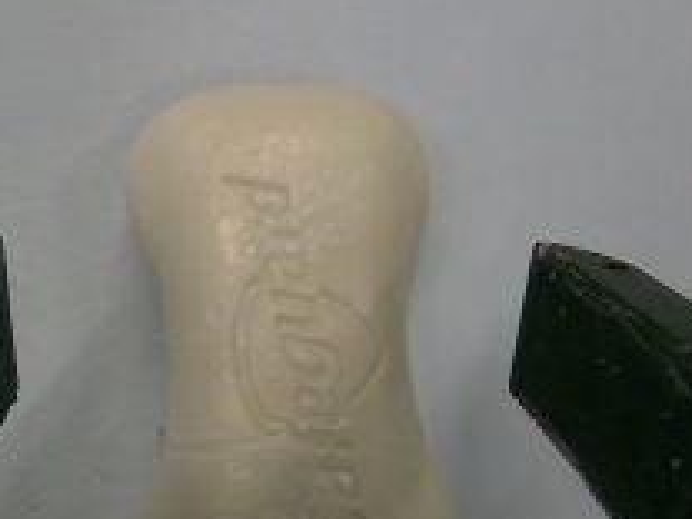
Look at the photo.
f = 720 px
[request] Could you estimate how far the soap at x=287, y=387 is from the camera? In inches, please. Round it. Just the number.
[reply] 4
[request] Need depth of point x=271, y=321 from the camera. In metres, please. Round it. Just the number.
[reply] 0.11
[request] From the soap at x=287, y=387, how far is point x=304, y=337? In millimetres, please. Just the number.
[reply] 8
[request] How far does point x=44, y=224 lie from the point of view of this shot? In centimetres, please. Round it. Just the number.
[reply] 13
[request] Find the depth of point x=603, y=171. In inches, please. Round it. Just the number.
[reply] 6
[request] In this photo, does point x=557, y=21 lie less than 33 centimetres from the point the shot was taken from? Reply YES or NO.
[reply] YES
